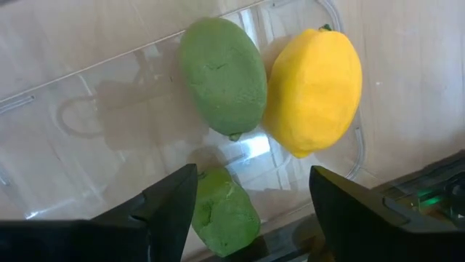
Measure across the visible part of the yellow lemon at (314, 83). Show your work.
Physical span ≈ 6.8 cm
Endpoints: (307, 156), (320, 30)
Span in the image = √((320 − 307)² + (156 − 30)²) = 127 px
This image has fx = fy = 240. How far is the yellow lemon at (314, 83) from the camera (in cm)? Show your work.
Distance from the camera = focal length × physical span ÷ span in the image = 240 × 6.8 ÷ 127 = 12.9 cm
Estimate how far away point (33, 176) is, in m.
0.14
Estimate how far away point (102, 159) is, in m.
0.15
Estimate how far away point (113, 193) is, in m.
0.16
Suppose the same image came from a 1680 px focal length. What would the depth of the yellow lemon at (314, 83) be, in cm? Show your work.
Distance from the camera = focal length × physical span ÷ span in the image = 1680 × 6.8 ÷ 127 = 90.0 cm
